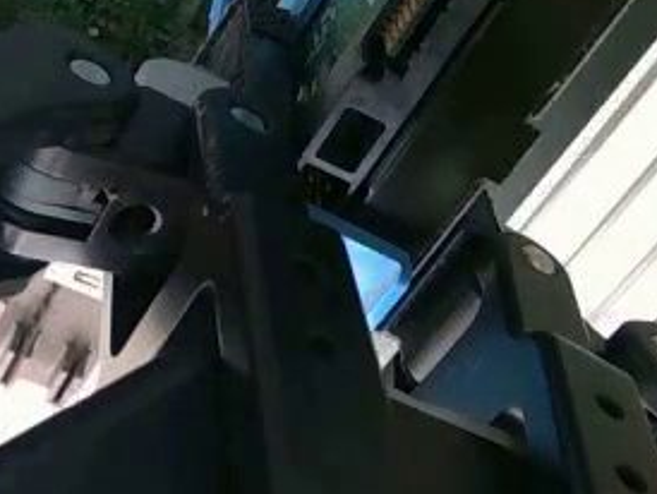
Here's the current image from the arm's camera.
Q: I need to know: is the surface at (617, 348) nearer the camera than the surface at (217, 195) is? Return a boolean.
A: false
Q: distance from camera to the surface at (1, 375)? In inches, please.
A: about 24.3 inches
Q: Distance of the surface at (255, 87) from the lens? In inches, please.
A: about 5.1 inches
